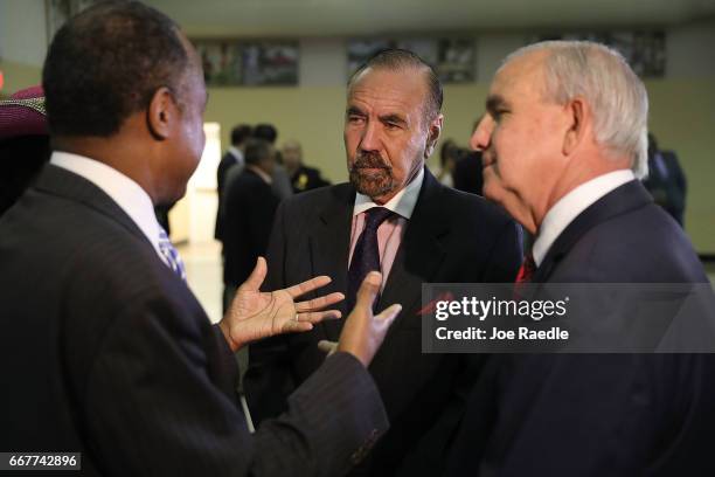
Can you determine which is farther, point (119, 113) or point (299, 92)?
point (299, 92)

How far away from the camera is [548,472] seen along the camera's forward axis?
1.18m

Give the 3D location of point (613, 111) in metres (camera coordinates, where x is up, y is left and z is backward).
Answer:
(0.22, -0.44, -1.34)

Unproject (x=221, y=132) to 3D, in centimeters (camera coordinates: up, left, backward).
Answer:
(191, 245, -1393)

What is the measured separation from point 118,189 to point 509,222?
3.96 ft

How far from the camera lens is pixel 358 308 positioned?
1367mm

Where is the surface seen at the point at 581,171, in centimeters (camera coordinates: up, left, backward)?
(12, -40, -137)

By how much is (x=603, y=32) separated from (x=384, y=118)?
1165 cm

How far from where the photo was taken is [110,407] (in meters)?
1.09

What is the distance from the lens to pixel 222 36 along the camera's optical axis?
43.5 feet

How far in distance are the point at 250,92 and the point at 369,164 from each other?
12.1 meters

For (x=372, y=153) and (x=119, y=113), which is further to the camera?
(x=372, y=153)

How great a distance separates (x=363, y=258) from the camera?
2078 mm

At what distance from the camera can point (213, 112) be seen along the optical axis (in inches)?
542

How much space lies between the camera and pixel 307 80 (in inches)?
539

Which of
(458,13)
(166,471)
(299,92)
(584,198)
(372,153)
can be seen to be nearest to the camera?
(166,471)

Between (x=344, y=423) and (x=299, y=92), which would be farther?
(x=299, y=92)

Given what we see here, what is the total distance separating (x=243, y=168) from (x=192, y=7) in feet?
19.3

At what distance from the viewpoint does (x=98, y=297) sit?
109 cm

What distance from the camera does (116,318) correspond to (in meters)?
1.08

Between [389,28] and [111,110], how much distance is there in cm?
1173

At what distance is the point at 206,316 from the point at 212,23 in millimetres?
11314

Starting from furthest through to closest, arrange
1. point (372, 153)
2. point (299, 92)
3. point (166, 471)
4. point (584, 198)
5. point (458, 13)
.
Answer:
1. point (299, 92)
2. point (458, 13)
3. point (372, 153)
4. point (584, 198)
5. point (166, 471)
